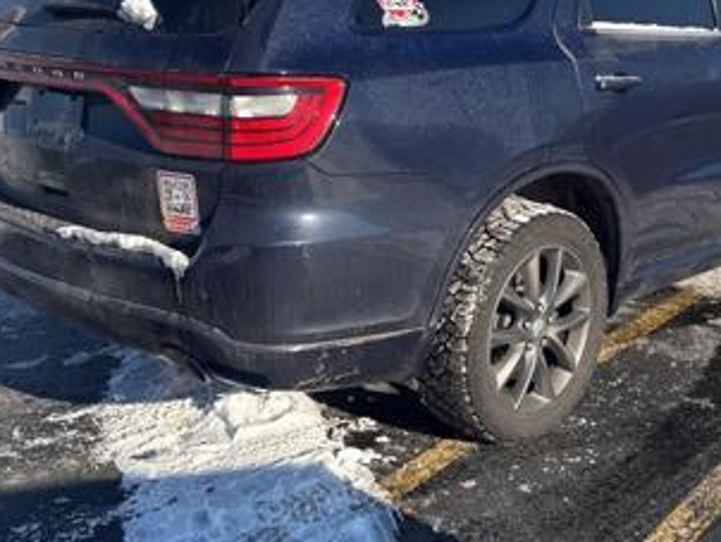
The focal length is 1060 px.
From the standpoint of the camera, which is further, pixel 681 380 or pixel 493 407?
pixel 681 380

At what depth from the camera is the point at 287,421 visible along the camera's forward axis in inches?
147

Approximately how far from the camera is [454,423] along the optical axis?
3483 millimetres

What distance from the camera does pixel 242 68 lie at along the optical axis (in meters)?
2.75

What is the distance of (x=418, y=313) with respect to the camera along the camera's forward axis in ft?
10.3

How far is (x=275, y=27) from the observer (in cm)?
279

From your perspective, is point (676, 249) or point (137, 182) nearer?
point (137, 182)

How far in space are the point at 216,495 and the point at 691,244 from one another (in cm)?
210

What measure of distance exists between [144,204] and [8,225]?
0.73 m

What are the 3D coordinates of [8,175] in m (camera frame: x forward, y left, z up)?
(3.56, 1.15, 0.32)

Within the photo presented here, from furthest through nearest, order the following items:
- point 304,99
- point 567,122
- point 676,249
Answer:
point 676,249, point 567,122, point 304,99

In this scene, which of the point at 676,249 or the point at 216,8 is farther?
the point at 676,249

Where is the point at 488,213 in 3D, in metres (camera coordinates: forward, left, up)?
(3.26, -0.40, 0.18)

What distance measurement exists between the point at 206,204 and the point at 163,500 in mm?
944

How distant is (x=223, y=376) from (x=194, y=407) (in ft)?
2.95

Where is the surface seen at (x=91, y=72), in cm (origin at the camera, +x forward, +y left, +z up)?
(307, 76, 57)

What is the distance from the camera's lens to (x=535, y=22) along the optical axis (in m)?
3.37

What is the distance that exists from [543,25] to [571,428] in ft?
4.58

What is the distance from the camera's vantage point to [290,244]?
2.82m

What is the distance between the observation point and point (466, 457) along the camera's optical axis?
3511 mm

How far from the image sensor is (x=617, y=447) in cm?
357

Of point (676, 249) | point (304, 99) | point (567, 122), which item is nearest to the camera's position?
point (304, 99)

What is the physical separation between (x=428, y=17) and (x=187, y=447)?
5.23 feet
